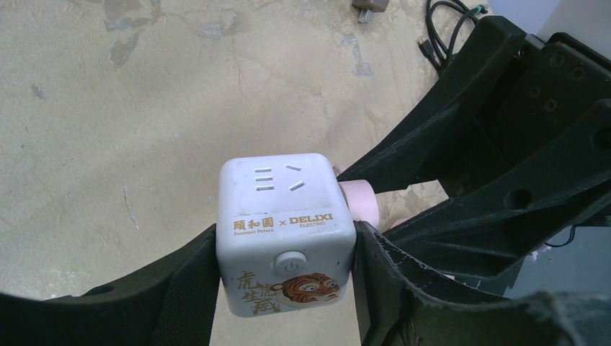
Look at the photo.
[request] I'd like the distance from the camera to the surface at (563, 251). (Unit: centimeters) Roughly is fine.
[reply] roughly 52 centimeters
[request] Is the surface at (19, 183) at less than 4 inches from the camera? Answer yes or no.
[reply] no
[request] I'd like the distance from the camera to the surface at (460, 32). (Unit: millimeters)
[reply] roughly 476 millimeters
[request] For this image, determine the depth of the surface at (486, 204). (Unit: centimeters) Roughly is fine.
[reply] roughly 13 centimeters
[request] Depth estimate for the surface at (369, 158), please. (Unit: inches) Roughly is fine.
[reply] roughly 7 inches
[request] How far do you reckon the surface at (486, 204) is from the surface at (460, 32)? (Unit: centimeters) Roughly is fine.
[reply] roughly 45 centimeters
